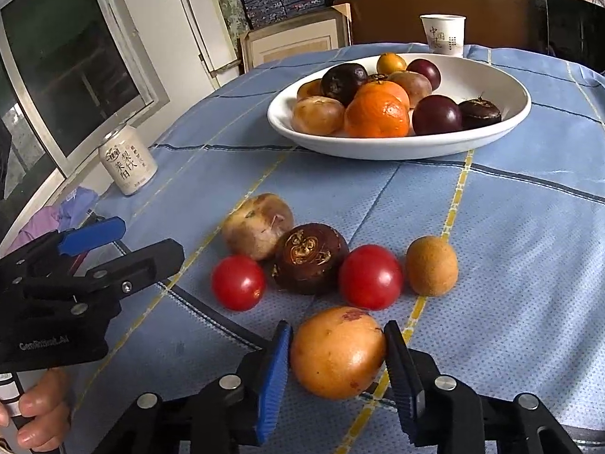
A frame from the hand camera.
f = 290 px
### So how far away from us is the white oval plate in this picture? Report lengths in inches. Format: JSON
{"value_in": 10.4}

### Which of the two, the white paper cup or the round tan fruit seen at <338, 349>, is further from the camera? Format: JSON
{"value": "white paper cup"}

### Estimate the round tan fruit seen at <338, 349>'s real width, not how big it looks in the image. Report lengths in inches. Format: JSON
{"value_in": 1.4}

